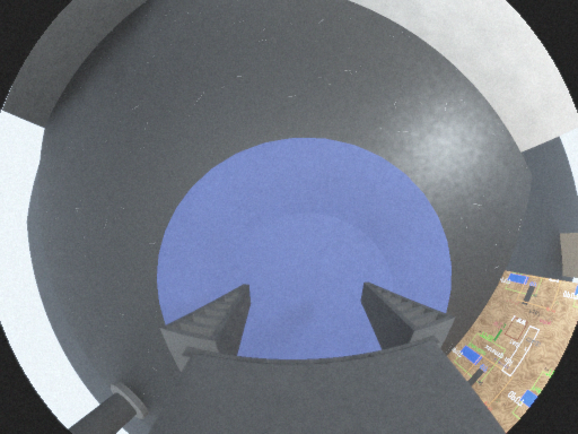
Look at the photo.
Prompt: Which direction and how far sideways to align the fingertips with the plate located at <303, 245>?
Response: Left by 0.1 centimeters.

Prompt: Is the spot at pixel <453, 106> rightward of where the gripper currently is?
A: Yes
B: No
Response: A

Prompt: wrist camera vertical offset from the gripper axis to the plate located at <303, 245>
A: down by 2.1 centimeters
B: up by 2.1 centimeters
Response: B

Prompt: What's the planar correction from the current tool axis to the spot at pixel <488, 241>?
A: right by 21.4 centimeters, up by 1.7 centimeters
B: left by 21.4 centimeters, up by 1.7 centimeters
Response: A

Prompt: Identify whether the spot at pixel <101, 265> is left or right of the gripper in the image.
A: left
B: right
Response: A

